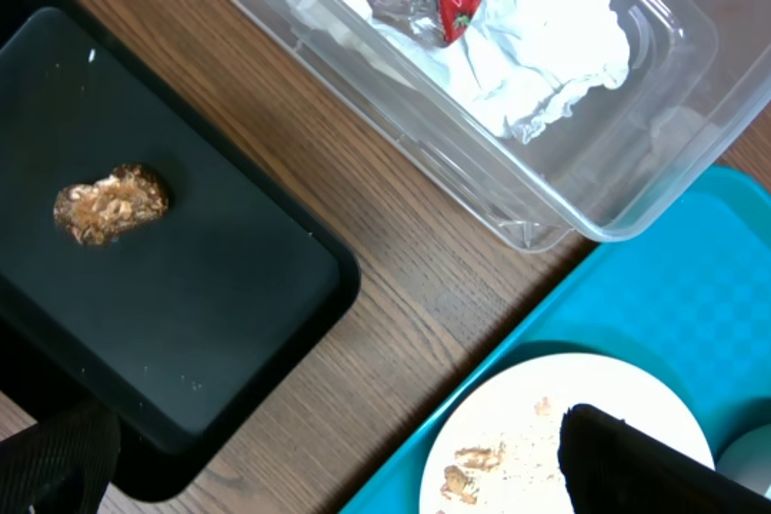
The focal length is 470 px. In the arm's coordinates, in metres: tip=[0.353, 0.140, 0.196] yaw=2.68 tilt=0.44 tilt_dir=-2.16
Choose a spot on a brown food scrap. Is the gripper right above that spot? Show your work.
Brown food scrap: at (106, 207)
Where the gripper would land: (320, 304)
Error right in the image ≈ -0.127 m
Error up in the image ≈ 0.058 m
Image right, in the arm's axes = (cos(yaw), sin(yaw)) = (cos(2.68), sin(2.68)) = (-0.895, 0.445)
Image up, in the arm's axes = (-sin(yaw), cos(yaw)) = (-0.445, -0.895)
Move = error right × image right + error up × image up = -0.127 × (-0.895, 0.445) + 0.058 × (-0.445, -0.895) = (0.088, -0.108) m
Goal = tip + move = (0.353, 0.140) + (0.088, -0.108) = (0.441, 0.032) m
Distance to move = √(0.088² + (-0.108)²) = 0.139 m
Lined up (within 0.02 m)? 0.139 ≥ 0.02, so no
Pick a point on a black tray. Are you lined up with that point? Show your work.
Black tray: at (163, 321)
Where the gripper would land: (320, 304)
Error right in the image ≈ -0.100 m
Error up in the image ≈ -0.013 m
Image right, in the arm's axes = (cos(yaw), sin(yaw)) = (cos(2.68), sin(2.68)) = (-0.895, 0.445)
Image up, in the arm's axes = (-sin(yaw), cos(yaw)) = (-0.445, -0.895)
Move = error right × image right + error up × image up = -0.100 × (-0.895, 0.445) + (-0.013) × (-0.445, -0.895) = (0.095, -0.033) m
Goal = tip + move = (0.353, 0.140) + (0.095, -0.033) = (0.448, 0.107) m
Distance to move = √(0.095² + (-0.033)²) = 0.101 m
Lined up (within 0.02 m)? 0.101 ≥ 0.02, so no
